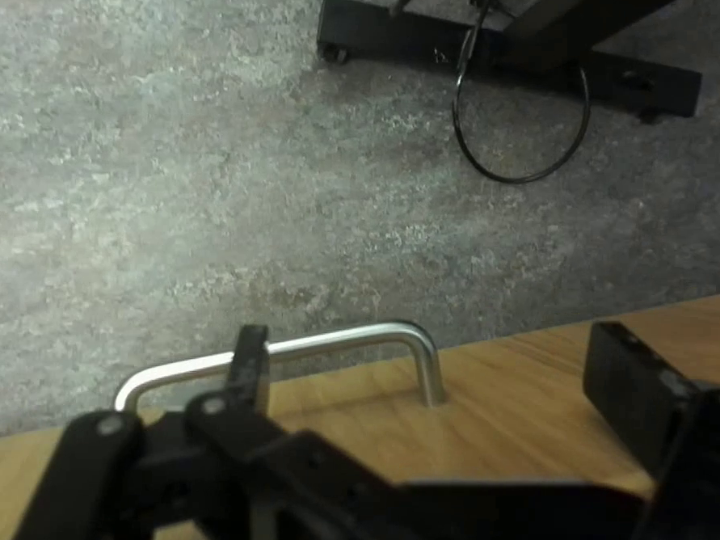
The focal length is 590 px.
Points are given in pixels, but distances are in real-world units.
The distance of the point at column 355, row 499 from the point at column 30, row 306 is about 922 mm.
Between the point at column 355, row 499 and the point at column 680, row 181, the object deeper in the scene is the point at column 680, row 181.
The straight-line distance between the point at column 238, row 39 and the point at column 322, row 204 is 284 mm.
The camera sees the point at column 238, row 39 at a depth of 899 mm.
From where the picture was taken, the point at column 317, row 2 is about 922 mm away.
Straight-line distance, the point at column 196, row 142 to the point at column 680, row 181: 805 mm.
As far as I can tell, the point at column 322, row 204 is 939 mm from the camera.
